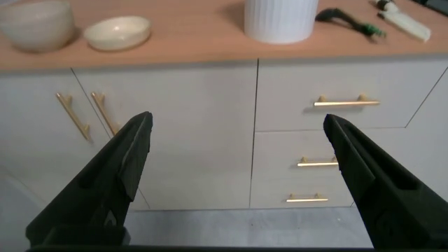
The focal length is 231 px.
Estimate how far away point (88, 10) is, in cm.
63.7
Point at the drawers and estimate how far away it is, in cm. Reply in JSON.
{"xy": [364, 84], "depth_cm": 46.7}
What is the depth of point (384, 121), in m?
0.542
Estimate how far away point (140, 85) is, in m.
0.469
